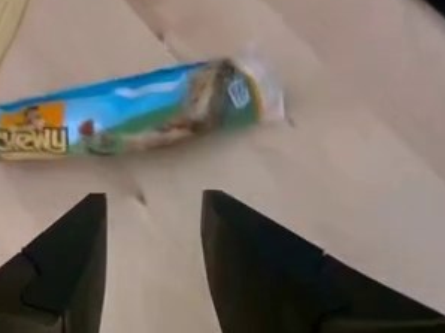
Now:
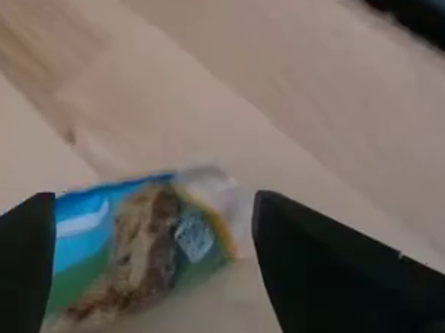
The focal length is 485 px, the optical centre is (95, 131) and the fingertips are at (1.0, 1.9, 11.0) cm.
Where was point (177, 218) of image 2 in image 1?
[231, 78]
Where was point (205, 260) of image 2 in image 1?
[244, 110]
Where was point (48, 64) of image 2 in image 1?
out of view
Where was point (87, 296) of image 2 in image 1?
[169, 122]
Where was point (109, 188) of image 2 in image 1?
[187, 67]
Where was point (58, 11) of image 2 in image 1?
out of view
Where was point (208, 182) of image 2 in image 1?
[250, 63]
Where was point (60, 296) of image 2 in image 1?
[152, 121]
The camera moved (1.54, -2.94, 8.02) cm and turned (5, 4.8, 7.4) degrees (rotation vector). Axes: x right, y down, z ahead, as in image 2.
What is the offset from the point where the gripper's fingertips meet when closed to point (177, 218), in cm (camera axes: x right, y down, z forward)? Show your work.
In image 1: (231, 78)
Lens distortion: small
Corrected for the turn = (231, 78) rotated by (-5, -4.8, -7.4) degrees = (182, 107)
Shift in y = 107 - 218 = -111 px
Pixels from centre = 107 - 131 = -24 px
Depth = (focal length · move down - pixels from centre · move ahead) / shift = (485 · (-2.94) - (-24) · 8.02) / (-111) = (-1425.9 - (-192.48)) / (-111) = -1233.42 / (-111) = 11.1 cm
Right of the camera = (x - centre x) · depth / focal length = (177 - 95) · 11.1 / 485 = 1.9 cm
Down from the camera = (y - centre y) · depth / focal length = (218 - 131) · 11.1 / 485 = 2.0 cm
Offset = (right, down, depth) - fingertips = (1.9, 2.0, 11.1) - (1.0, 1.9, 11.0) = (0.9, 0.1, 0.1) cm
Between the fingers? yes
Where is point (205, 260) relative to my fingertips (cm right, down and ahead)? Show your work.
In image 1: (244, 110)
Lens distortion: small
Corrected for the turn = (244, 110) rotated by (-5, -4.8, -7.4) degrees = (199, 136)
Shift in y = 136 - 260 = -124 px
Pixels from centre = 136 - 131 = 5 px
Depth = (focal length · move down - pixels from centre · move ahead) / shift = (485 · (-2.94) - 5 · 8.02) / (-124) = (-1425.9 - 40.1) / (-124) = -1466 / (-124) = 11.8 cm
Right of the camera = (x - centre x) · depth / focal length = (205 - 95) · 11.8 / 485 = 2.7 cm
Down from the camera = (y - centre y) · depth / focal length = (260 - 131) · 11.8 / 485 = 3.1 cm
Offset = (right, down, depth) - fingertips = (2.7, 3.1, 11.8) - (1.0, 1.9, 11.0) = (1.7, 1.2, 0.8) cm
Between the fingers? maybe
